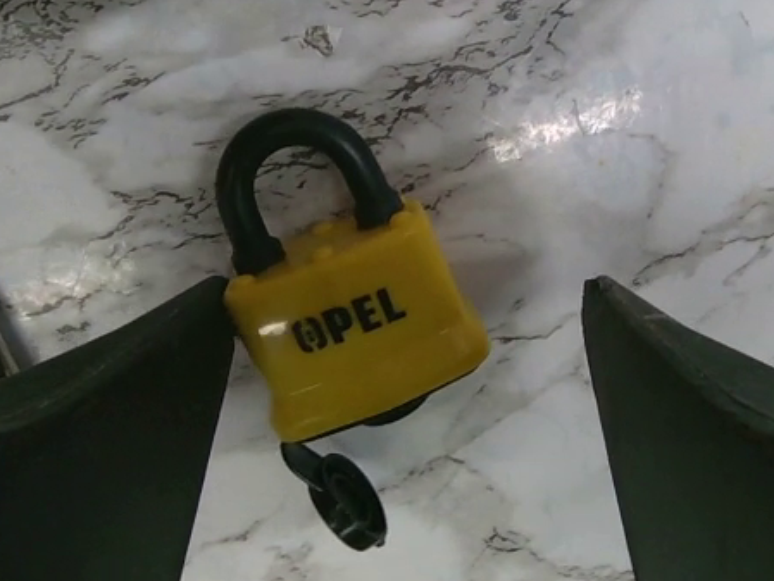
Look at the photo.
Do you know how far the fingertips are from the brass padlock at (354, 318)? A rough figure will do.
Approx. 20 mm
